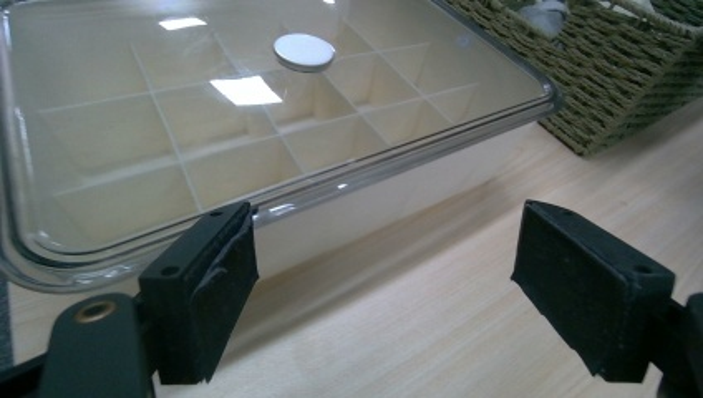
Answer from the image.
1. What's the depth to the cream box @ (398, 199)?
1. 0.21m
2. 0.41m
1. 0.21m
2. How far from the camera would you say pixel (60, 211) is?
1. 0.27m
2. 0.15m
2. 0.15m
3. Estimate depth: the white round disc @ (302, 50).
1. 0.34m
2. 0.21m
2. 0.21m
4. How long would a straight line from the white round disc @ (302, 50) to the cream box @ (398, 199) be?
1. 0.07m
2. 0.10m
3. 0.21m
4. 0.15m
2. 0.10m
5. Which is more close to camera, pixel (562, 193) or pixel (368, 168)?
1. pixel (368, 168)
2. pixel (562, 193)
1. pixel (368, 168)
